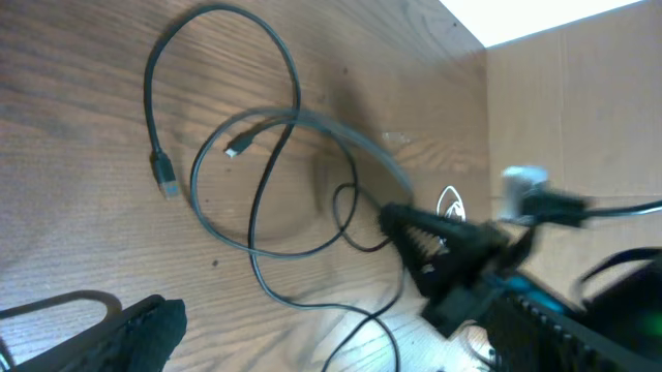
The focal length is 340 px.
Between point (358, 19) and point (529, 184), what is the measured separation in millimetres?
345

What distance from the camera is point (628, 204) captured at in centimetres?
73.3

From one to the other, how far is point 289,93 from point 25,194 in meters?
0.237

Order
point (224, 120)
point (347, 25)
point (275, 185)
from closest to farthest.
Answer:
point (224, 120), point (275, 185), point (347, 25)

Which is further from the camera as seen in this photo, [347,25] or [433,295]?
[347,25]

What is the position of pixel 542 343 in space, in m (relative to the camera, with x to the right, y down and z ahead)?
(0.044, 0.033, 0.071)

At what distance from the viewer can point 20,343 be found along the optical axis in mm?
193

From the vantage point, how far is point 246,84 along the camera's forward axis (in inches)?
12.53

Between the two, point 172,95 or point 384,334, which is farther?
point 384,334

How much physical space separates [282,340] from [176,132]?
0.747 feet

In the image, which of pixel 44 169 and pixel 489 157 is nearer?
pixel 44 169

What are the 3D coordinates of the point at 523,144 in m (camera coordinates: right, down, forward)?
(0.489, -0.111, 0.860)

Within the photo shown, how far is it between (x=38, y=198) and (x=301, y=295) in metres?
0.245

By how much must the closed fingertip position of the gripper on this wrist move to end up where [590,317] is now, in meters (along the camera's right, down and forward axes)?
(0.162, 0.048, 0.113)

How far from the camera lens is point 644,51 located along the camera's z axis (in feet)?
2.337

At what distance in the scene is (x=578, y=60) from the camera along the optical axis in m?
0.782

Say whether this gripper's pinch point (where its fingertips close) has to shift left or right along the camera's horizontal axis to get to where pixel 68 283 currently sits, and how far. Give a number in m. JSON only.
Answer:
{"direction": "left", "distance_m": 0.167}

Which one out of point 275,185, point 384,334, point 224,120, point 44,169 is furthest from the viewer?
point 384,334

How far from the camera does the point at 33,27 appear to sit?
0.201 metres

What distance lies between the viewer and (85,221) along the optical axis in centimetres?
21.8

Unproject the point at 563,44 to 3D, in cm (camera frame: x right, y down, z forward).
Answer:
(55.2, -34.4, 80.1)

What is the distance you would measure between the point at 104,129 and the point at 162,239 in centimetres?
8.8

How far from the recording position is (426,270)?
26.8 cm

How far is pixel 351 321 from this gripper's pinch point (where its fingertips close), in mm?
366

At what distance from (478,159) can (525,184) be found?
0.664 m

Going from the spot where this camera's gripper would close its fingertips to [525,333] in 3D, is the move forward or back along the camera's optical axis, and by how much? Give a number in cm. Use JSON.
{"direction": "back", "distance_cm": 1.9}

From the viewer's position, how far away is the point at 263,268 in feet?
1.076
